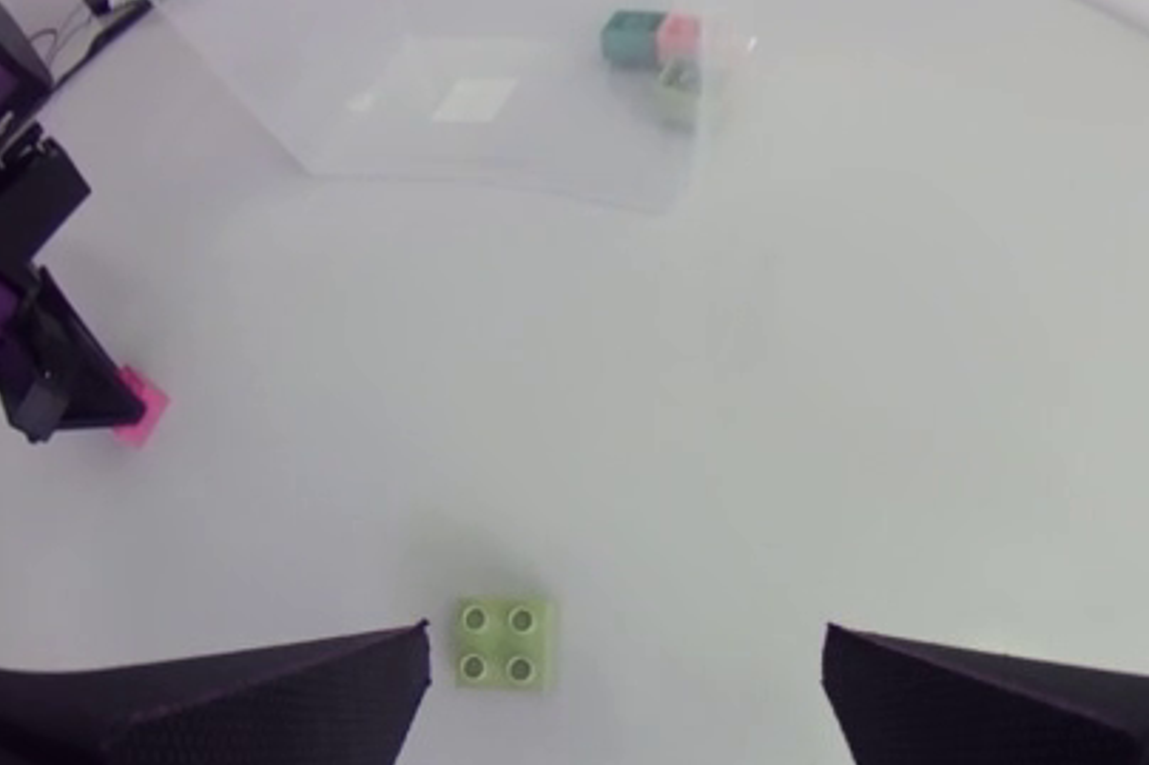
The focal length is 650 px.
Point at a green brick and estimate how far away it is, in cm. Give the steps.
Position in the image: (504, 624)
Edge pixels: (506, 598), (506, 689)
Span in the image = 689 − 598 = 91 px
Actual span ≈ 3.0 cm
Distance from the camera = focal length × actual span ÷ span in the image = 650 × 3.0 ÷ 91 = 21.4 cm
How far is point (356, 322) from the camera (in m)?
0.271
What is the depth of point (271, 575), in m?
0.238
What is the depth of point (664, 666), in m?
0.215
